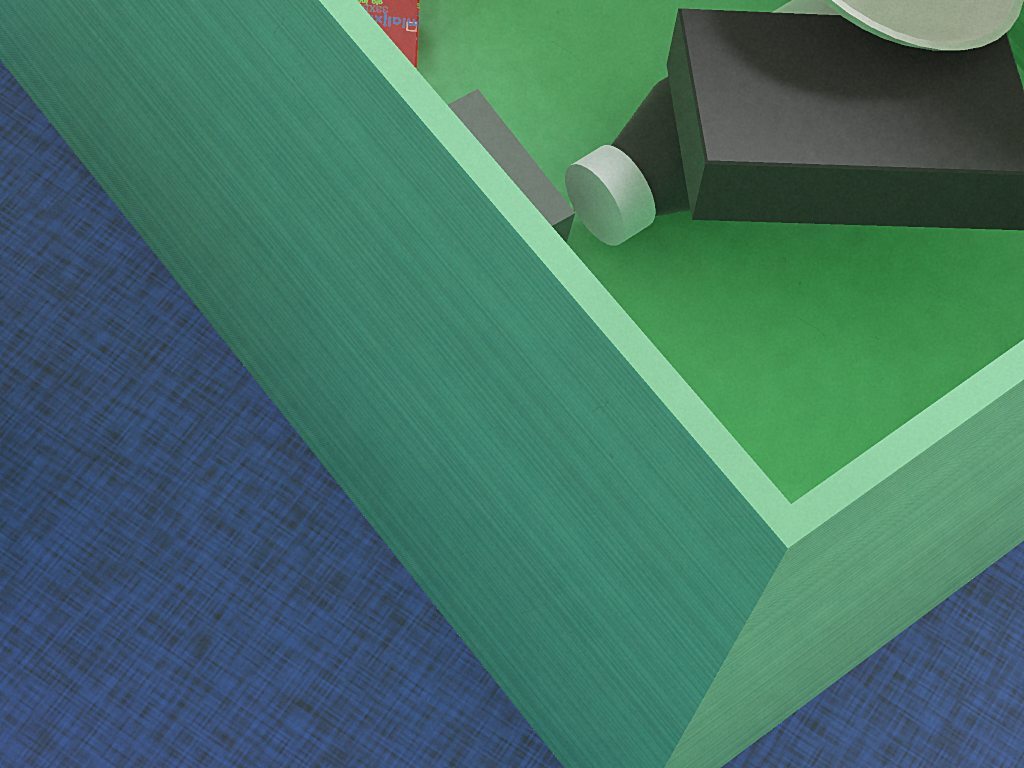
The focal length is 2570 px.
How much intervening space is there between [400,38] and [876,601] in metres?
0.257

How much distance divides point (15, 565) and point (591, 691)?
0.185m

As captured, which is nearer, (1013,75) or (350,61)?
(350,61)

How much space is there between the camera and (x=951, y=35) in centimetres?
81.2

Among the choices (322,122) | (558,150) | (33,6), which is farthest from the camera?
(558,150)

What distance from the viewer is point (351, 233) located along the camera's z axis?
2.239ft

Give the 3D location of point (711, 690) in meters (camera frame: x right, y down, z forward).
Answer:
(0.051, 0.078, 0.653)

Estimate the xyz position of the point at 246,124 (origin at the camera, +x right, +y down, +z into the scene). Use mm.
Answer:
(-73, -71, 703)

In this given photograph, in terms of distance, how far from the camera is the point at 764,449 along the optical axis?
0.825 meters

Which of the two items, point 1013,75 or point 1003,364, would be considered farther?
point 1013,75

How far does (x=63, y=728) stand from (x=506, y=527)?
6.05 inches

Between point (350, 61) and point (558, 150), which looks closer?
point (350, 61)

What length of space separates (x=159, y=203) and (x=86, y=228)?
0.043m

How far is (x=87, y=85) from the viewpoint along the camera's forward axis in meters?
0.797

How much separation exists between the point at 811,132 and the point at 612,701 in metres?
0.190

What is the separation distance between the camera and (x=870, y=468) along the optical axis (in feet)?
1.905

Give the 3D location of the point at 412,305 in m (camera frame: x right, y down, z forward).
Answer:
(-0.026, -0.021, 0.674)

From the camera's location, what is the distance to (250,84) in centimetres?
68.5

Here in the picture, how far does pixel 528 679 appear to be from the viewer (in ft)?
2.479

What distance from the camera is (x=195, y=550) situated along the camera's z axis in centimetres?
78.8

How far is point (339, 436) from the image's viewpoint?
779mm

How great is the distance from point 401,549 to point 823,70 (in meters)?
0.198

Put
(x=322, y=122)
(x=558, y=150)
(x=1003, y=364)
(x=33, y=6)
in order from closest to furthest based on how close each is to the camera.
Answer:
(x=1003, y=364) → (x=322, y=122) → (x=33, y=6) → (x=558, y=150)
